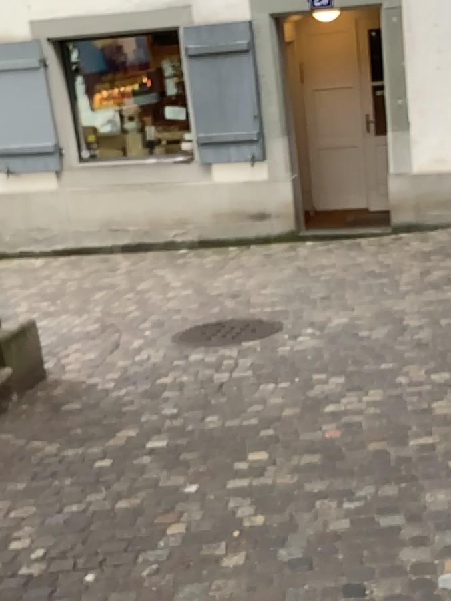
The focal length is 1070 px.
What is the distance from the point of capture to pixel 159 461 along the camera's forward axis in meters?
4.51

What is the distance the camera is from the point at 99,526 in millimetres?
3929

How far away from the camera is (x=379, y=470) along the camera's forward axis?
403 centimetres

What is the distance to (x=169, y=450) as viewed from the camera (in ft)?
15.1
